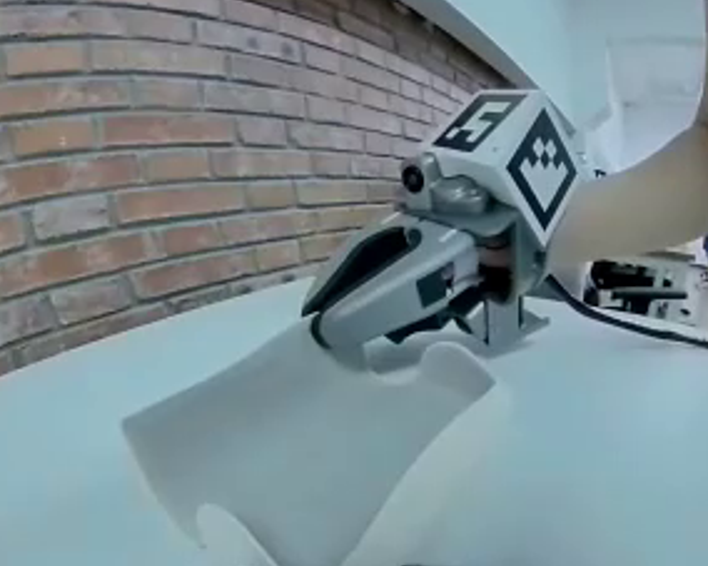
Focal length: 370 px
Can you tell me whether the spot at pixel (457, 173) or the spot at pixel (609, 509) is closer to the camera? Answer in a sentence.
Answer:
The spot at pixel (609, 509) is nearer.
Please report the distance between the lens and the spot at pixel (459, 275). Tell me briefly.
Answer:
Estimated at 21.9 cm.
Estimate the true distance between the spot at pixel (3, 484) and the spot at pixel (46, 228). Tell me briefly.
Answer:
41.5 cm or so.
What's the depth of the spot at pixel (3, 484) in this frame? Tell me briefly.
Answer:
Estimated at 14.3 cm.
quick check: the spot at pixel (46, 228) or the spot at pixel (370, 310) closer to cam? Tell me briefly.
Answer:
The spot at pixel (370, 310), by the look of it.
